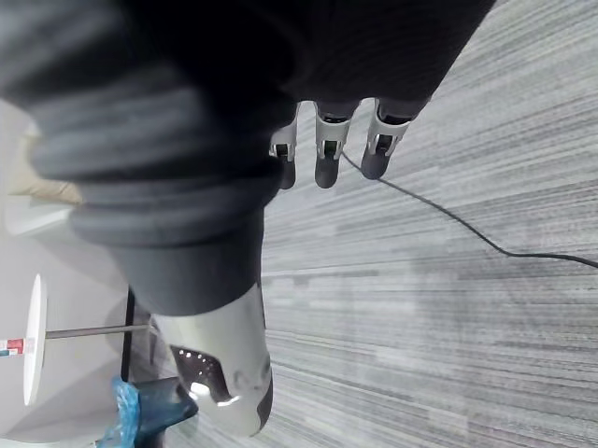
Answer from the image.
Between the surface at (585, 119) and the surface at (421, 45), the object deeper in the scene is the surface at (585, 119).
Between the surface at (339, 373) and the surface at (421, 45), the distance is 31.1 inches.
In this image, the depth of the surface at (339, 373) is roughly 28.9 inches.
